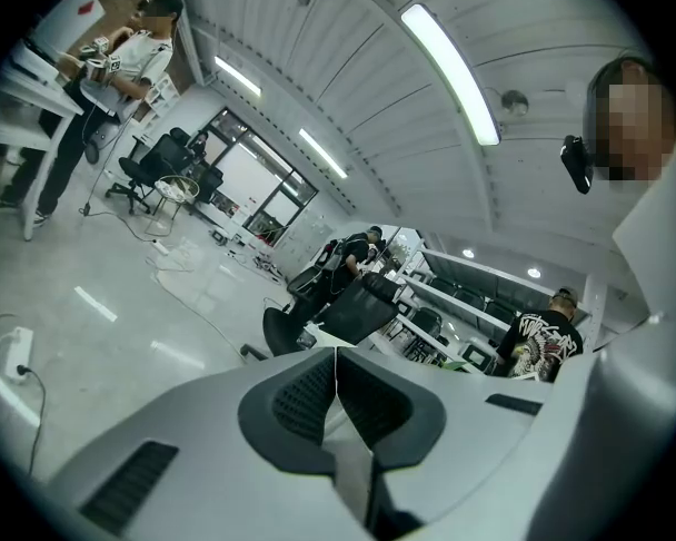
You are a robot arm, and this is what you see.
(1) the depth at the point at (234, 253)?
Solution: Approx. 330 cm.
(2) The point at (235, 264) is how far from the point at (332, 140)?
Solution: Approx. 298 cm.
(3) what's the gap in depth from the point at (182, 275) to the point at (398, 128)
Solution: Approx. 42 cm.
(4) As seen in the photo, which lies farther from the camera: the point at (235, 264) or the point at (444, 274)?
Solution: The point at (235, 264).
(5) How far is the point at (332, 140) from where the picture was taken?
Solution: Approx. 272 cm.
(6) Tell me the distance between the camera and the point at (229, 173).
Solution: Approx. 377 cm.
